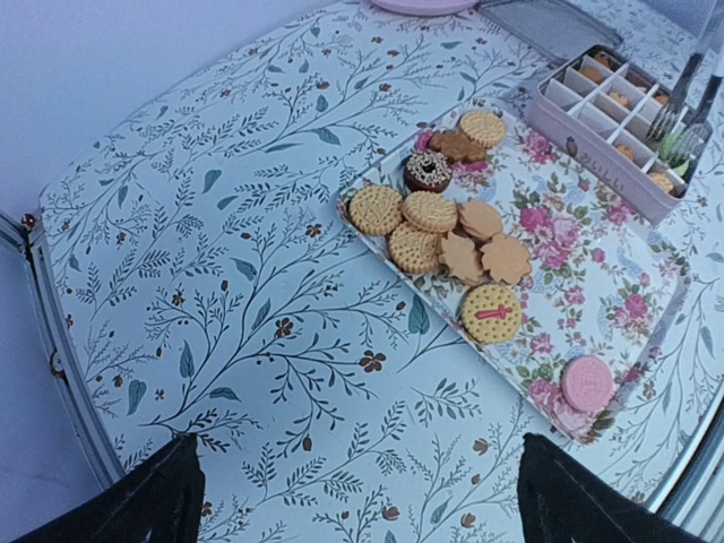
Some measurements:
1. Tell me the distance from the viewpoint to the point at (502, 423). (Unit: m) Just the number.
0.257
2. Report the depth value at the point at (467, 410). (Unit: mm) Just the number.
264
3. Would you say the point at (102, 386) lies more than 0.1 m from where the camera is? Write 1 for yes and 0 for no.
1
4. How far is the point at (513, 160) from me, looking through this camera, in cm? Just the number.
35.2
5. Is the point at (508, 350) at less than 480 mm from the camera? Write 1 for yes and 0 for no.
1
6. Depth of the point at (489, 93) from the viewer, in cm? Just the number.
39.8
